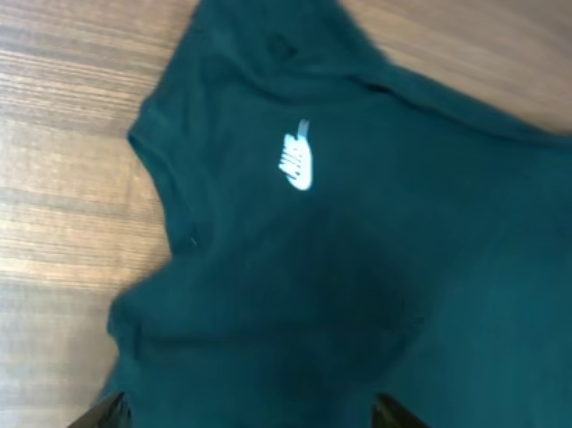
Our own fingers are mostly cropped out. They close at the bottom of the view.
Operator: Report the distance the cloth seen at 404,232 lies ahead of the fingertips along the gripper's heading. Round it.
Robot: 28 cm
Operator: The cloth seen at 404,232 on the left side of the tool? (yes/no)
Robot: no
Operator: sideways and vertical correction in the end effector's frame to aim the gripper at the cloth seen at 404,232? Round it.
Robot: 13 cm to the right, 8 cm down
